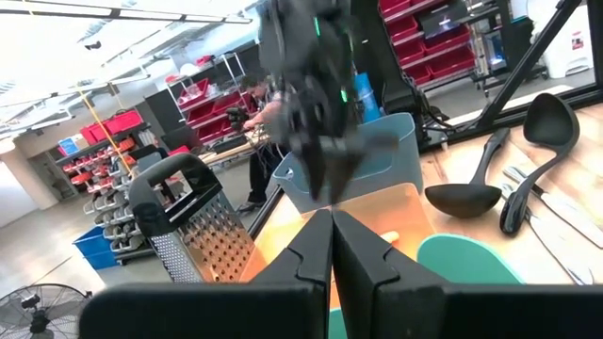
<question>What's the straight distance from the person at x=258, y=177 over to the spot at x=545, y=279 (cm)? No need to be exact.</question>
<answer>Around 273 centimetres</answer>
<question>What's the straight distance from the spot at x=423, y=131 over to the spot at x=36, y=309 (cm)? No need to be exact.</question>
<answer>Around 258 centimetres</answer>
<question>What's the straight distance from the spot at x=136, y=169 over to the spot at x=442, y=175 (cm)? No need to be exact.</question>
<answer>Around 271 centimetres</answer>
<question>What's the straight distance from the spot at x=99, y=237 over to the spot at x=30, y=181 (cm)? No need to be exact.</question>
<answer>Around 251 centimetres</answer>
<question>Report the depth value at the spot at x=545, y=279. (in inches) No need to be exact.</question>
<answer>Around 12 inches</answer>
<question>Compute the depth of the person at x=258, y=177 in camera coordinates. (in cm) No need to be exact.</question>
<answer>Around 295 centimetres</answer>
